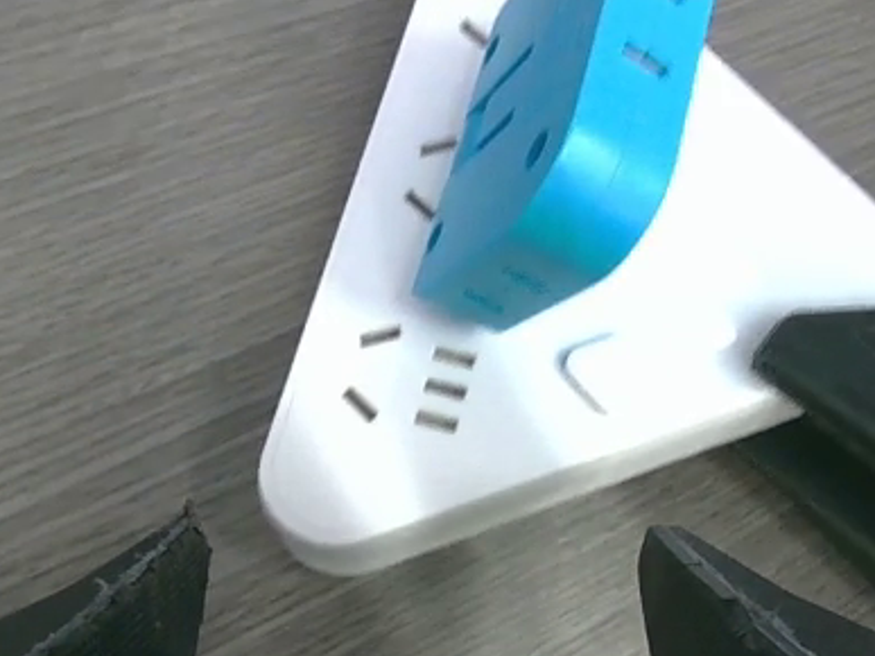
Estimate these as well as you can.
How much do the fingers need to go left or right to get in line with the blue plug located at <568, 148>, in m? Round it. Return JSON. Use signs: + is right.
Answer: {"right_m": 0.02}
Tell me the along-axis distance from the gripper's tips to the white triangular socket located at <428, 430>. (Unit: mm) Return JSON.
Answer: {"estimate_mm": 19}
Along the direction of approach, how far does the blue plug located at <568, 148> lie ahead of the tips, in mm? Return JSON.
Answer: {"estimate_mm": 18}
